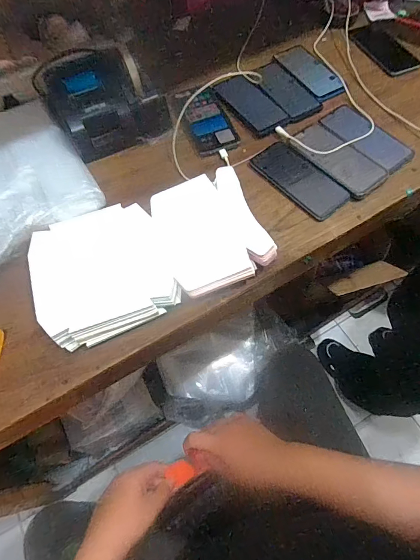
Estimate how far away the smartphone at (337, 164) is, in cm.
58.9
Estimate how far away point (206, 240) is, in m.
0.487
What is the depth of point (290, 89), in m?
0.665
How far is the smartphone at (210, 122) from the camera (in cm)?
62.9
